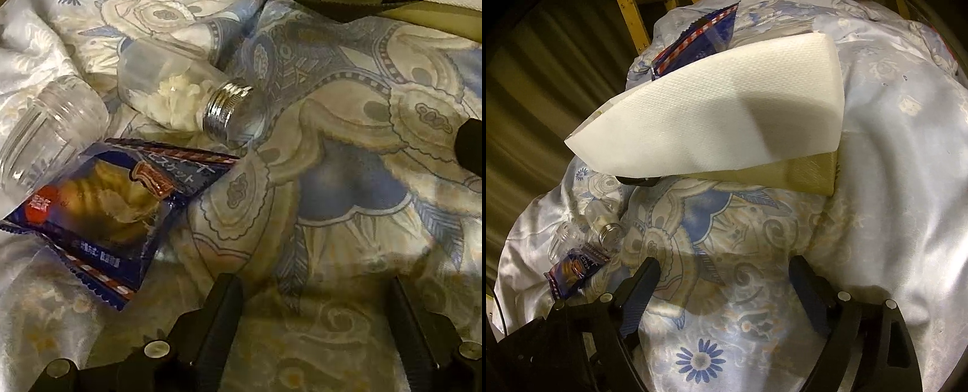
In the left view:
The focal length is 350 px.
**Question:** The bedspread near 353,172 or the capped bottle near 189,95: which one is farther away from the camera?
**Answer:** Looks like the capped bottle.

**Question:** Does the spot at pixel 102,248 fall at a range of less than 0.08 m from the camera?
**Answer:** No.

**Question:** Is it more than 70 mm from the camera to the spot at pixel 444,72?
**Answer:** Yes.

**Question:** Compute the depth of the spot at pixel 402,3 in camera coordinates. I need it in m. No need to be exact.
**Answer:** The spot at pixel 402,3 sits about 0.14 m away.

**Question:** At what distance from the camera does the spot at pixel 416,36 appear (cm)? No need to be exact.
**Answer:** That's 15 cm.

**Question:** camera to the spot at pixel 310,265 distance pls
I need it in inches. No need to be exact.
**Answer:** Around 5 in.

